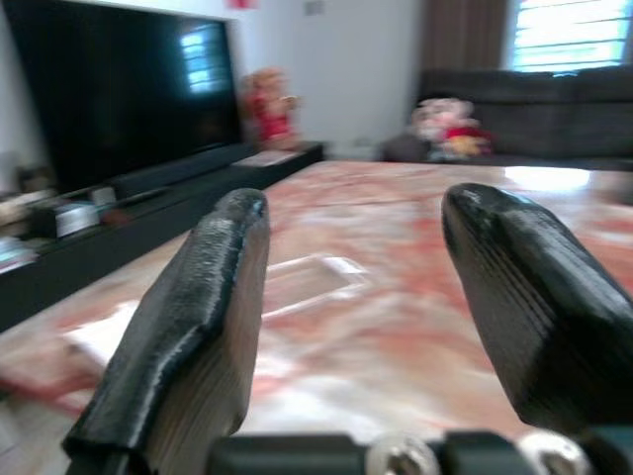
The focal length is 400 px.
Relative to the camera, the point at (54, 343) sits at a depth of 42 cm.
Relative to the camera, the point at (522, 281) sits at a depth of 6 cm.
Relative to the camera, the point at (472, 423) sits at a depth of 29 cm.
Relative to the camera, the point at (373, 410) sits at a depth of 31 cm.
